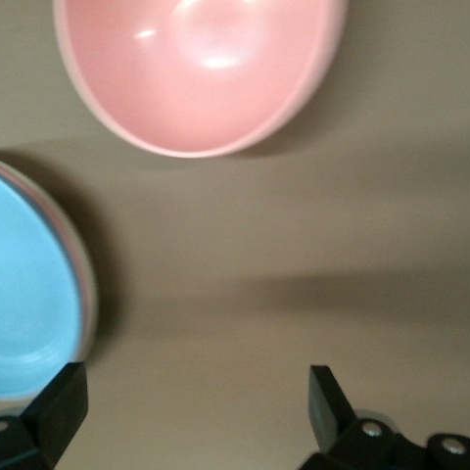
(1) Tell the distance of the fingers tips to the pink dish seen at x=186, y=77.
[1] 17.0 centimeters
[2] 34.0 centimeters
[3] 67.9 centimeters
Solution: [1] 17.0 centimeters
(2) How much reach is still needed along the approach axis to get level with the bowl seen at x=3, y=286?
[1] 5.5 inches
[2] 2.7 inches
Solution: [1] 5.5 inches
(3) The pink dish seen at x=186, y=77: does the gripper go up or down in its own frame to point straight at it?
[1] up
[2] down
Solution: [1] up
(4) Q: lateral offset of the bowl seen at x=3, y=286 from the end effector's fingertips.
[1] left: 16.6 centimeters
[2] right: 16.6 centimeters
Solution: [1] left: 16.6 centimeters
